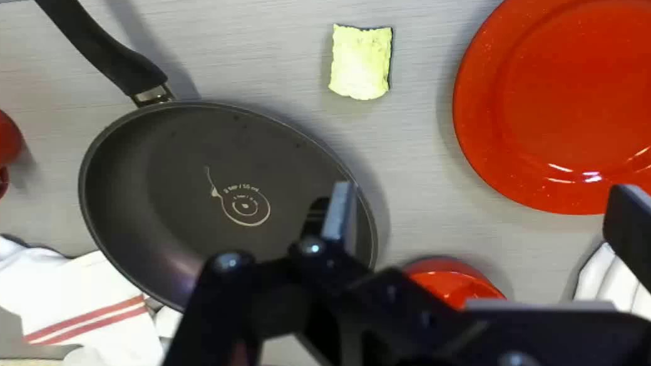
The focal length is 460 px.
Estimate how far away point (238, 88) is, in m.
0.46
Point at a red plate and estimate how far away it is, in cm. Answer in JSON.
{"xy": [611, 80], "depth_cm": 41.6}
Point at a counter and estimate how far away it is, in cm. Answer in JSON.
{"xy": [417, 123], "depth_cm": 46.0}
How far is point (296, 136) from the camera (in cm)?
41.7
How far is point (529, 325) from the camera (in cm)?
9.3
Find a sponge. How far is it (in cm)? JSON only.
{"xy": [360, 62], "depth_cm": 40.7}
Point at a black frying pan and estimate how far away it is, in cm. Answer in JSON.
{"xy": [179, 193], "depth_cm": 53.7}
